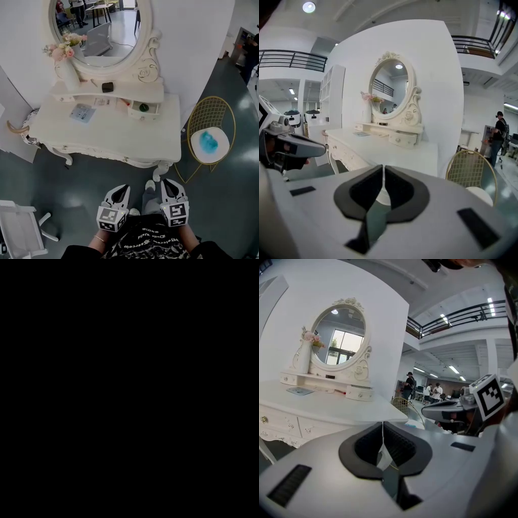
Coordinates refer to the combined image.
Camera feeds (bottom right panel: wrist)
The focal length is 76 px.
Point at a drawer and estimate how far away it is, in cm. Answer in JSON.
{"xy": [359, 392], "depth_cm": 44.2}
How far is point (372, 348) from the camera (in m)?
0.654
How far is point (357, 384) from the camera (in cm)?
49.8
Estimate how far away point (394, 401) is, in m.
0.865
